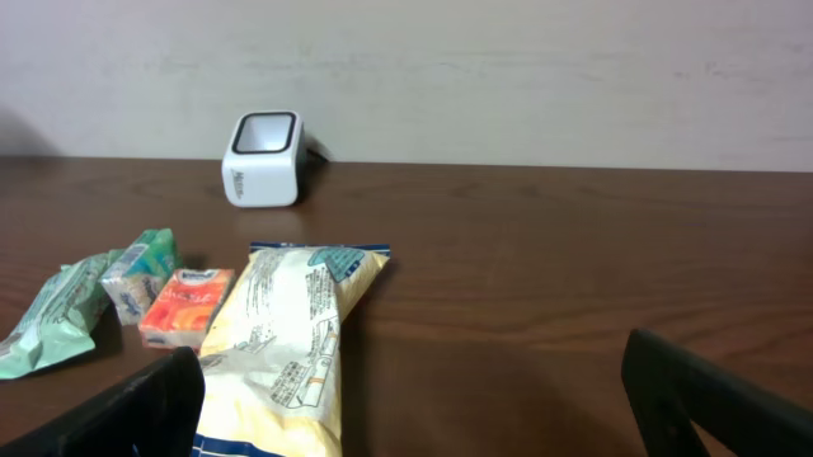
the teal packet at 136,277 grip opening	4.2cm
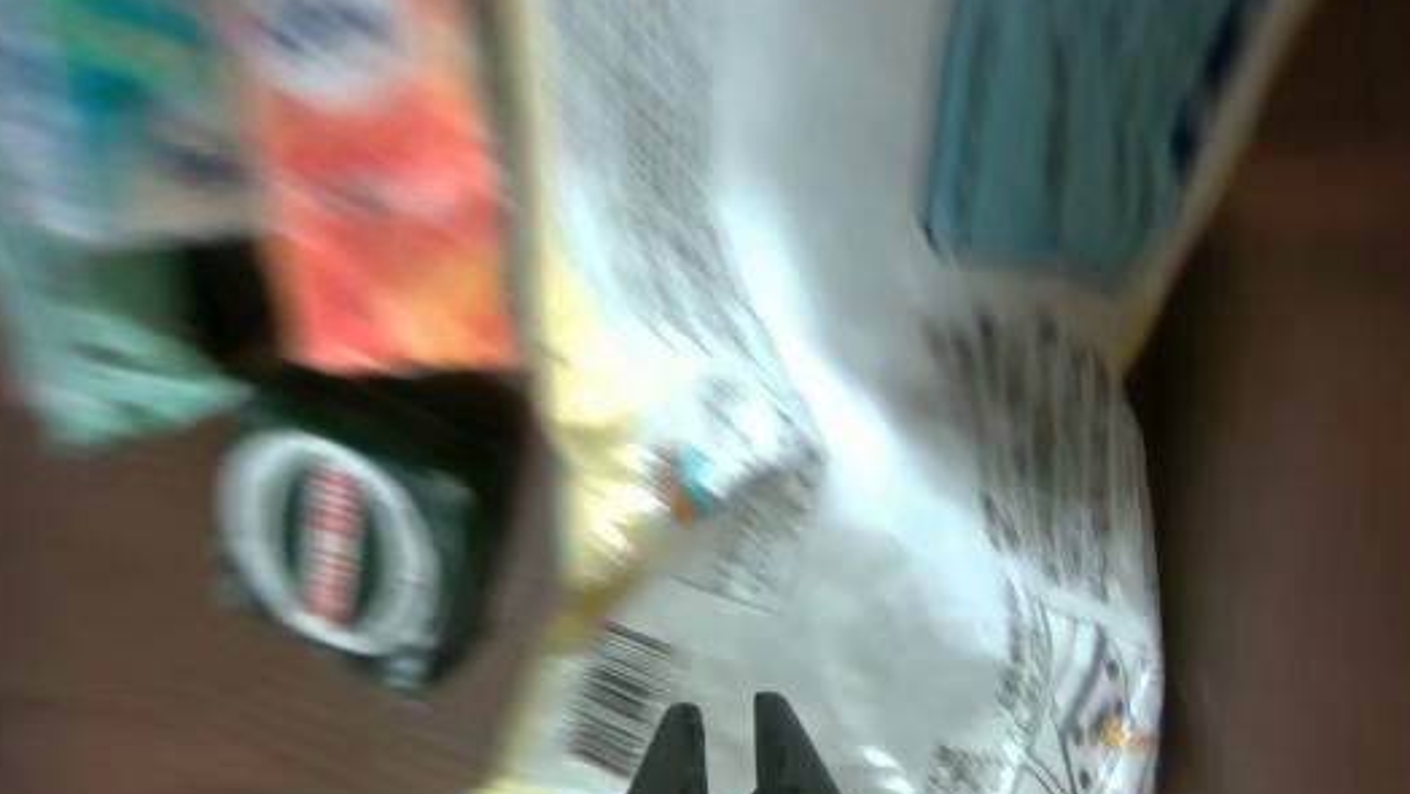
the green packet at 364,485 grip opening	6.6cm
